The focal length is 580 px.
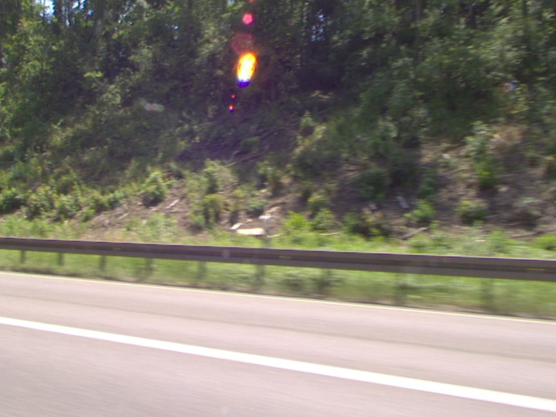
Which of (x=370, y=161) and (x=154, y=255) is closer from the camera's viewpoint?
(x=154, y=255)

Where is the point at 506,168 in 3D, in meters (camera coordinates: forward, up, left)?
(23.16, 1.47, -8.58)

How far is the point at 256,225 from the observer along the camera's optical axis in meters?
22.2

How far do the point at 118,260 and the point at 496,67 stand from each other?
81.5ft

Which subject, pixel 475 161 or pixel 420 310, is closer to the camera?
pixel 420 310

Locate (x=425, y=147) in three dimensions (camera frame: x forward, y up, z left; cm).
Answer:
(2694, 266, -654)

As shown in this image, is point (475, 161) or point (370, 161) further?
point (370, 161)

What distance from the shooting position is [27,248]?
13.3 m

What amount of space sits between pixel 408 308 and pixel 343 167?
17.4 m

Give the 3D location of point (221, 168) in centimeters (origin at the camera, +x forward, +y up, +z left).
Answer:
(2670, 179, 269)

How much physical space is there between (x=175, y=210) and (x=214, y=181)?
215 cm

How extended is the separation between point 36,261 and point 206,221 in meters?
9.85

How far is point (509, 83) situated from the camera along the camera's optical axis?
105 ft

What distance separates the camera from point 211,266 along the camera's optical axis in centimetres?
1247

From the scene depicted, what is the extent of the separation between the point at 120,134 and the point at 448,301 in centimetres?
3174

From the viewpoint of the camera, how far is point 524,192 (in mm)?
21175

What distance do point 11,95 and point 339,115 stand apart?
28.0m

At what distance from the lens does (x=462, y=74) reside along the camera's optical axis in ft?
98.0

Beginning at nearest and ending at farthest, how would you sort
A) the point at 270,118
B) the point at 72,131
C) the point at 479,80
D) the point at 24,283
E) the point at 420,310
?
the point at 420,310 < the point at 24,283 < the point at 479,80 < the point at 270,118 < the point at 72,131

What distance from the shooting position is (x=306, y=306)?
9.00 metres

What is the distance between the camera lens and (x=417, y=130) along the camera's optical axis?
28839 mm

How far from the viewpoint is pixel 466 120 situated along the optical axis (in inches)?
1132

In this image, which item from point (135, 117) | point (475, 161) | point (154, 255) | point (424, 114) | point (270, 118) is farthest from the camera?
point (135, 117)
